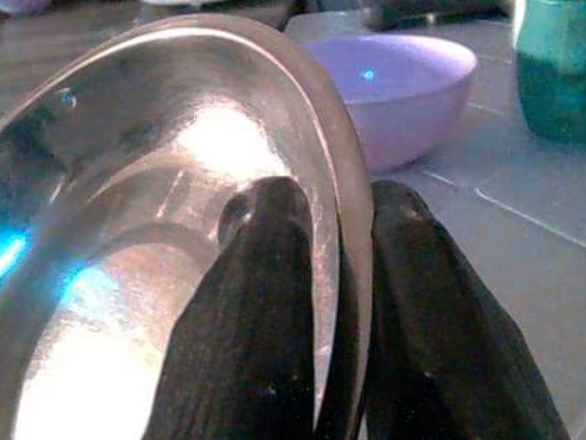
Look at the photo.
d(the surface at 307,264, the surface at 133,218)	11 centimeters
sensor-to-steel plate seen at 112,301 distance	16 centimeters
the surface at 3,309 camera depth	18 centimeters
